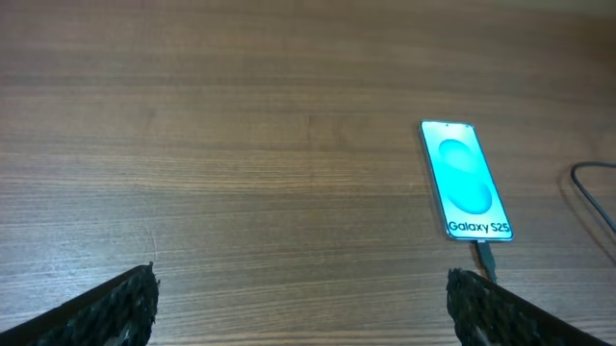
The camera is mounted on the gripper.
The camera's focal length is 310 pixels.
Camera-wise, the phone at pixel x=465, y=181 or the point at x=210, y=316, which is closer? point at x=210, y=316
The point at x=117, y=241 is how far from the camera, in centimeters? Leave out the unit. 25.5
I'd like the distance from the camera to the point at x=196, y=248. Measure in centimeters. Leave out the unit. 26.2
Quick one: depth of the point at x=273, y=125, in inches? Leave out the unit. 13.6
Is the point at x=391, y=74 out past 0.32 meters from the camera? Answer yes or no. Yes
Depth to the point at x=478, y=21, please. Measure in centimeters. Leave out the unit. 53.0
